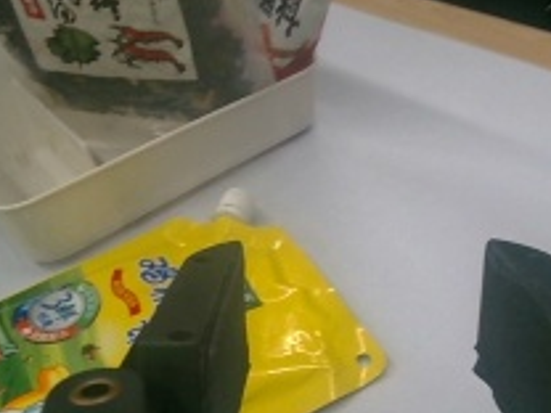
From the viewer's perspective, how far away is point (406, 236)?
32.0 cm

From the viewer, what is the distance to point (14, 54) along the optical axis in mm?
372

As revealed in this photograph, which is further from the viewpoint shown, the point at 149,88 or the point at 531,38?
the point at 531,38

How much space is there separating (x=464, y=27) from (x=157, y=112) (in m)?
0.318

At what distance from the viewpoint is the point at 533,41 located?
49.9 cm

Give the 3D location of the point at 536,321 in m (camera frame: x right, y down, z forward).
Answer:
(0.035, 0.016, 0.075)

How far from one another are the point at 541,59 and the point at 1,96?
1.355 ft

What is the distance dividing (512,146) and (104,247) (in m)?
0.263

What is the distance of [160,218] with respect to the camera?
36.2 centimetres

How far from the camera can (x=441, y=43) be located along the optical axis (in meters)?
0.490

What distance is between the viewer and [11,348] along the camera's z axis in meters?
0.275

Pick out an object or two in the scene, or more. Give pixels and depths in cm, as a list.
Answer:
- pouch (72, 324): 28.4 cm

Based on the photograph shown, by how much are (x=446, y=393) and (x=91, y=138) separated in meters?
0.305

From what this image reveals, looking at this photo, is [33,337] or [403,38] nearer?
[33,337]

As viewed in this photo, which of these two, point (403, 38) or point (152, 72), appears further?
point (403, 38)

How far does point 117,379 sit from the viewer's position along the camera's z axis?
7.0 cm

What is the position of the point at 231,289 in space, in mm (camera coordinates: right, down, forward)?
(-7, 13, 90)

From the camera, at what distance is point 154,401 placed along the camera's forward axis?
0.072 meters
